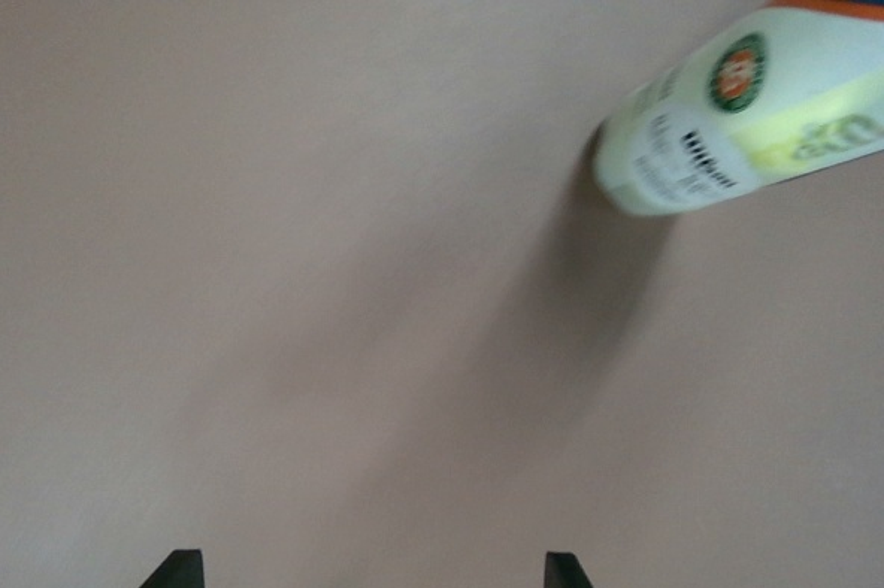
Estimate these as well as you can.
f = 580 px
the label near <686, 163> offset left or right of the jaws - 14 cm right
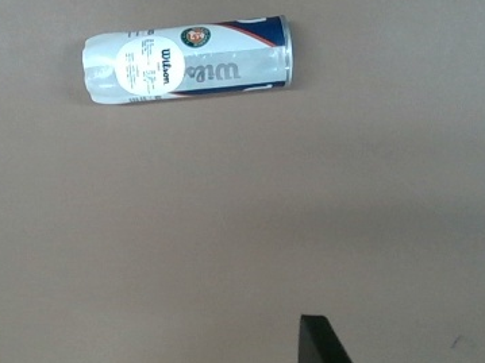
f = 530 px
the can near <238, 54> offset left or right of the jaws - 7 cm right
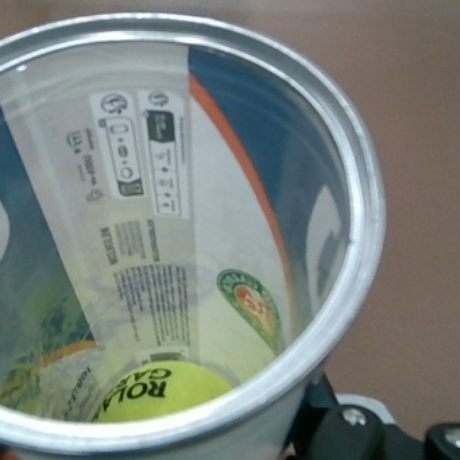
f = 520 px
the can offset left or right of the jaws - 1 cm left
